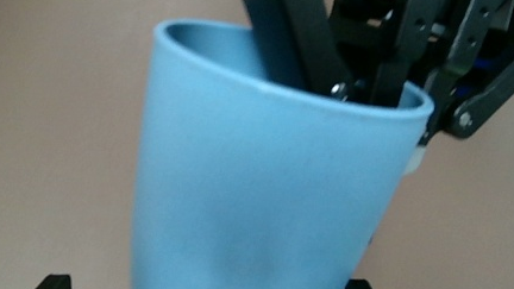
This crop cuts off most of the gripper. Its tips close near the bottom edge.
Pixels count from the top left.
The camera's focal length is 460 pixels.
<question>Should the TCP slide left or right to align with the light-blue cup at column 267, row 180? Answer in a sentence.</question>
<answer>Aligning the TCP with the light-blue cup at column 267, row 180 requires a shift to the right.</answer>
